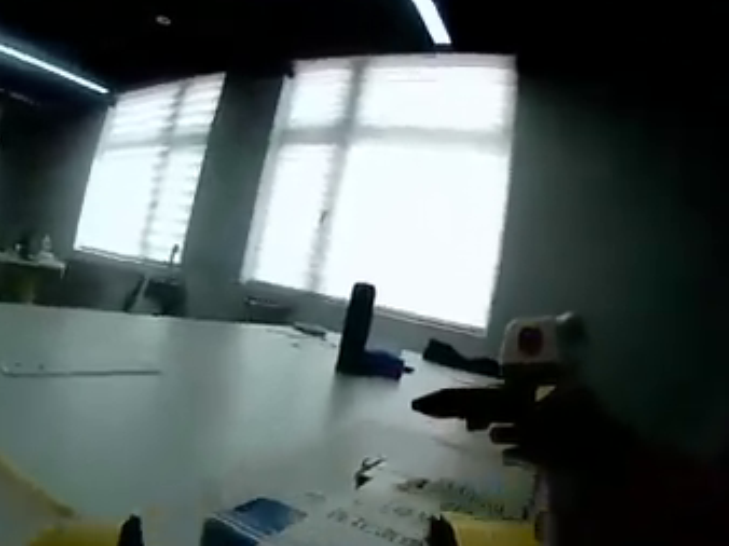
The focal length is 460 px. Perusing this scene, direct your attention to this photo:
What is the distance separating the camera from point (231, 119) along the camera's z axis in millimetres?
3395

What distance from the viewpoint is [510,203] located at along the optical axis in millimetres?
2517

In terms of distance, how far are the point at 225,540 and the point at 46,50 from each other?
190.43 inches

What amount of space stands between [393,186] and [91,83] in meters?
3.22

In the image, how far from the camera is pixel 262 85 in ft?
10.93

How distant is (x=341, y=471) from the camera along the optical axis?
16.96 inches

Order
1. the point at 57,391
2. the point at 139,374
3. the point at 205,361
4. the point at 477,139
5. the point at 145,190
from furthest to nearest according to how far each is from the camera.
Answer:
1. the point at 145,190
2. the point at 477,139
3. the point at 205,361
4. the point at 139,374
5. the point at 57,391

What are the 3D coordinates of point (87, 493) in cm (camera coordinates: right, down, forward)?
(-18.8, 15.2, 24.7)

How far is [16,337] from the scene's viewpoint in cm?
58.8

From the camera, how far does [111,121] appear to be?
162.25 inches

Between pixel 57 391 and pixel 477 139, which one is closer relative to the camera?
pixel 57 391

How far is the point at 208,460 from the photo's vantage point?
0.37m

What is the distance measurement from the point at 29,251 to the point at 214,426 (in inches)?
133.46

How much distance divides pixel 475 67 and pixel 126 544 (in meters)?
3.09

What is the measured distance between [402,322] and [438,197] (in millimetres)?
777

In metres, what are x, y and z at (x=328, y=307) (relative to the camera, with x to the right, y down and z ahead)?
(-0.224, 0.217, 2.864)

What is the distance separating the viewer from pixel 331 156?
9.991 ft

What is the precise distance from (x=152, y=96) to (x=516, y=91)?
3.34 m

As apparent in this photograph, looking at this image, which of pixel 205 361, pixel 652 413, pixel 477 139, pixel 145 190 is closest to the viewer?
pixel 205 361

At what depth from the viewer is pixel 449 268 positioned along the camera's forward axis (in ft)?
8.61

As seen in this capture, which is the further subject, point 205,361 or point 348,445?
point 205,361

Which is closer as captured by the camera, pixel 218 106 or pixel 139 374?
pixel 139 374

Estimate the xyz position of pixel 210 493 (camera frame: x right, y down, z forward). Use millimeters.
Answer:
(-116, 171, 311)
